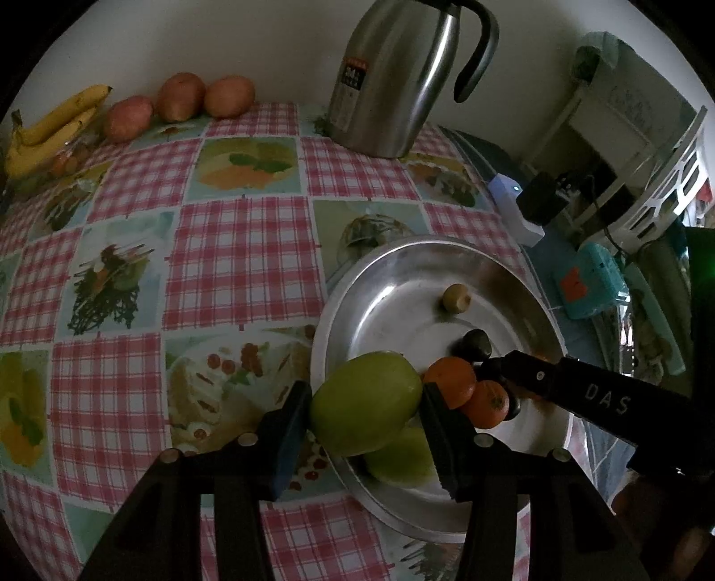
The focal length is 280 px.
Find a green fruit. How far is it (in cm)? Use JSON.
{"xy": [371, 396], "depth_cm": 9.9}
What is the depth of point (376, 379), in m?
0.102
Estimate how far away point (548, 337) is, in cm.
22.0
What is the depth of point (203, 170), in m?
0.220
